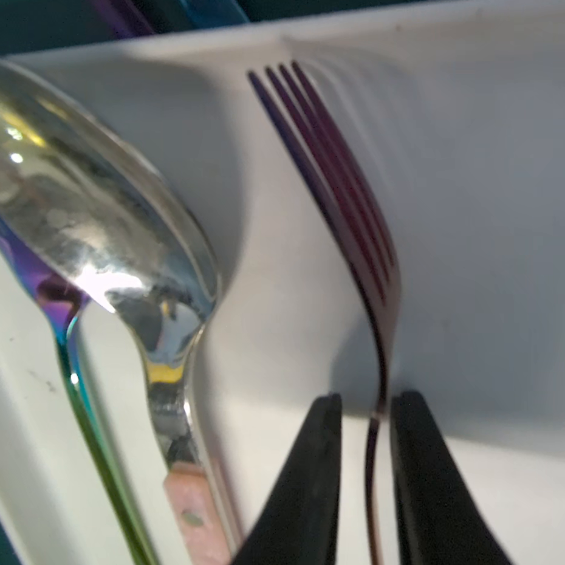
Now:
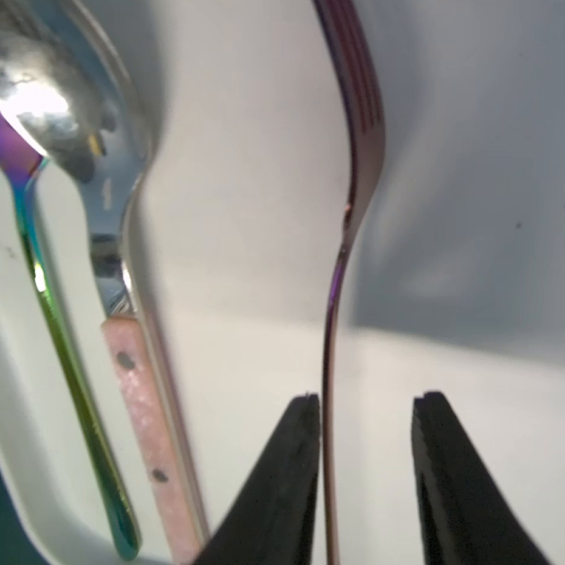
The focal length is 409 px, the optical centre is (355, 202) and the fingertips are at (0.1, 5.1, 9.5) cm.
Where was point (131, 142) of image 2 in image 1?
[201, 300]
